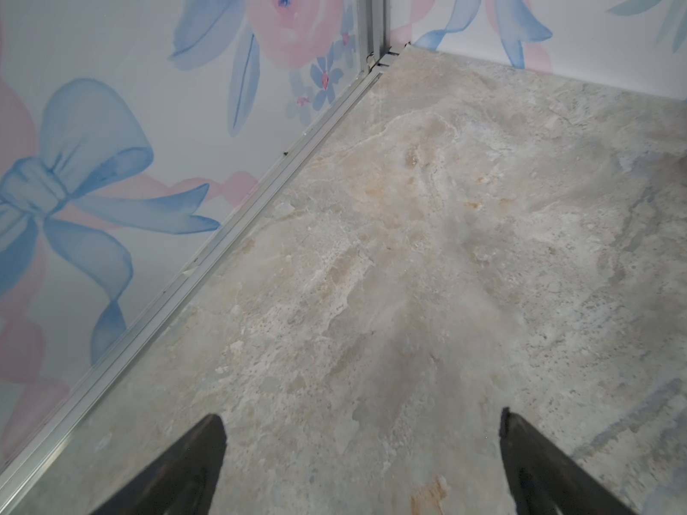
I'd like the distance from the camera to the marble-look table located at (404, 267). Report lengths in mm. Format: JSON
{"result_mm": 207}
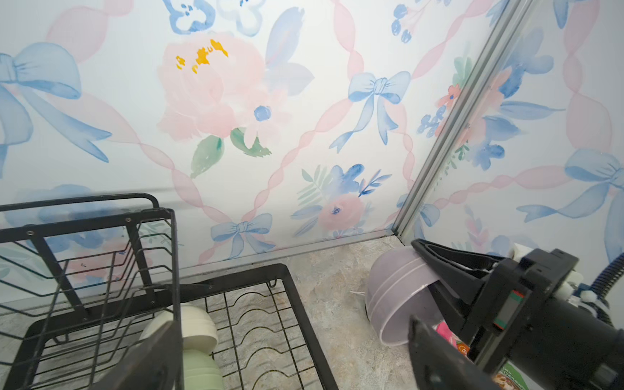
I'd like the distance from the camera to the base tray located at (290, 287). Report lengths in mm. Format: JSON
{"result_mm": 493}
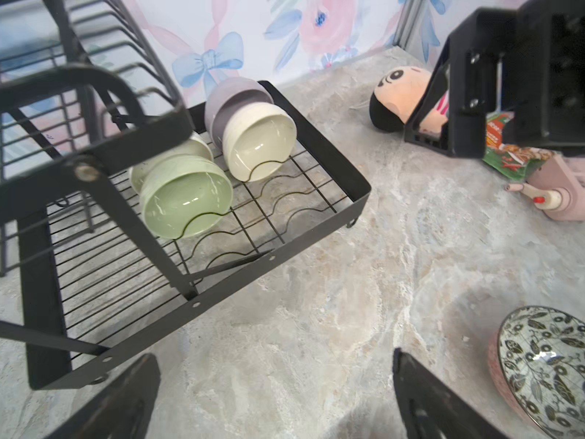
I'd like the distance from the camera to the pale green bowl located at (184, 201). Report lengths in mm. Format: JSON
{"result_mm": 337}
